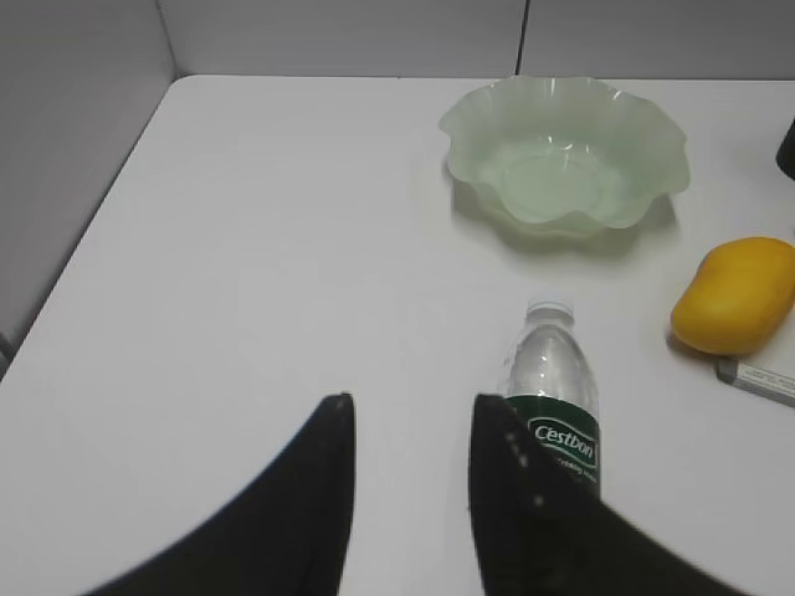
true width of the plate (centimetres) = 20
depth reading for the bottle (centimetres) = 35
range the plate located at (565, 154) to the bottle located at (555, 397) (centimetres) = 31
farther target (the mango, the plate) = plate
